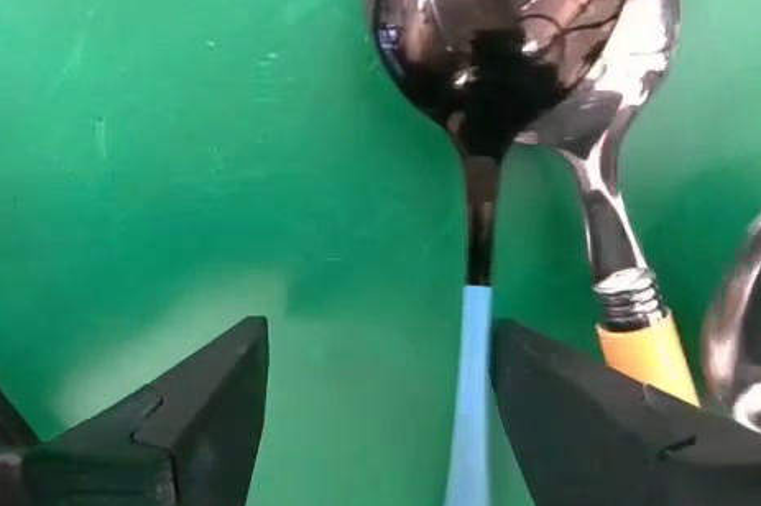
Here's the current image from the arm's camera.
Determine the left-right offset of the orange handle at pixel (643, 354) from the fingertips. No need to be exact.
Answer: right 4 centimetres
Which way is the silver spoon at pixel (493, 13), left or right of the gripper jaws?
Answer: right
